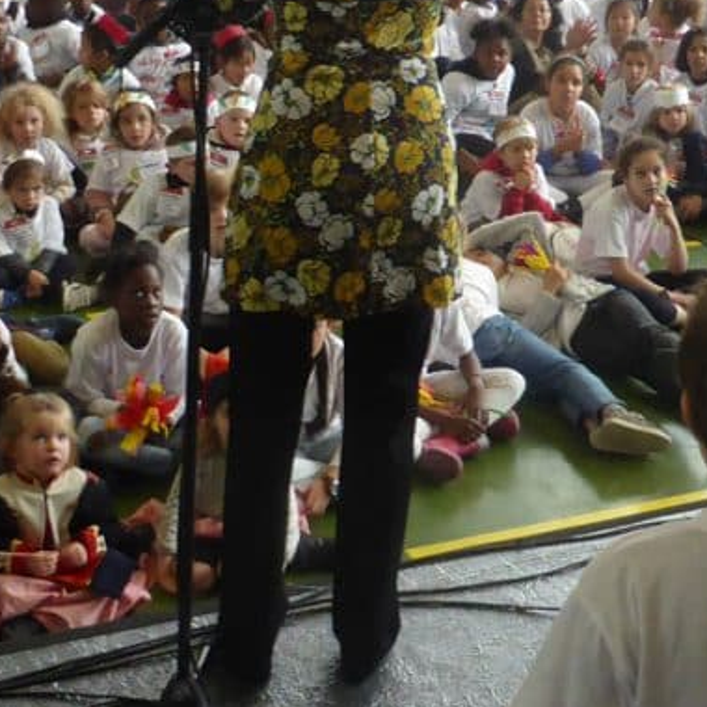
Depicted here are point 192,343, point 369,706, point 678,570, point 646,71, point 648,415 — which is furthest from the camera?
point 646,71

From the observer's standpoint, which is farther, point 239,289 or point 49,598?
point 49,598

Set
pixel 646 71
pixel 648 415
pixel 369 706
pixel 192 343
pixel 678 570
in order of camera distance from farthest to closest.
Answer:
pixel 646 71 → pixel 648 415 → pixel 369 706 → pixel 192 343 → pixel 678 570

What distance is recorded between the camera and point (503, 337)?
4.73 meters

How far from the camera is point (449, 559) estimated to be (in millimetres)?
3474

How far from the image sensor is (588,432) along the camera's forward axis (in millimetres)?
4471

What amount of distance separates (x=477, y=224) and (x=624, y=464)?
5.05 feet

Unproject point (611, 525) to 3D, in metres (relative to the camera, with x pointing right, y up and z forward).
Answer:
(0.58, -0.38, 3.75)

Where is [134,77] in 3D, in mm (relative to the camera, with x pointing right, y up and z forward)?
(-940, 1190, 7057)

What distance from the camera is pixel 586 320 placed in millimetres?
4912

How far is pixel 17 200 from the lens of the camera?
551cm

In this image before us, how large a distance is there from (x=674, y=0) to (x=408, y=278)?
5469mm

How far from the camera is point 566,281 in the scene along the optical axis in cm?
507

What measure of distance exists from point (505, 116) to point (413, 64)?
4.36 m

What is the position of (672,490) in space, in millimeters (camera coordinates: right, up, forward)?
(800, -343, 4213)

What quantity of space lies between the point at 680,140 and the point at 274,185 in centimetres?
441

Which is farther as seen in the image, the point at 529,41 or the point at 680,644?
the point at 529,41

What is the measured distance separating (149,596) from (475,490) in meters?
1.00

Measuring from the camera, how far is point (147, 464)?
4157 mm

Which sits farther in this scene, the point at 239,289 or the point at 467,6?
the point at 467,6

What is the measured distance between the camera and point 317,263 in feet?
8.45

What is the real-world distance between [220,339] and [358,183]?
7.02 feet

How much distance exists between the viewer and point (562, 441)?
14.8ft
